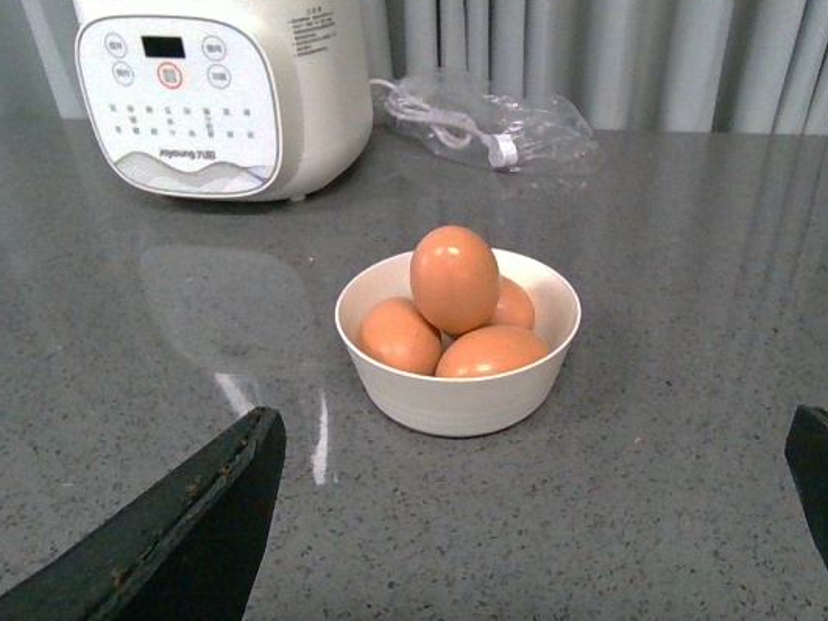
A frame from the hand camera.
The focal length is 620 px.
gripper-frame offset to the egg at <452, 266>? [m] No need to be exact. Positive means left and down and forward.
+0.02, +0.06, +0.17
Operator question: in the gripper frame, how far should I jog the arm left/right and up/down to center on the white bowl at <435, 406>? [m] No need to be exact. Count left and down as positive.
+0.02, +0.11
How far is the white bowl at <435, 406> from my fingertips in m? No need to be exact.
0.18
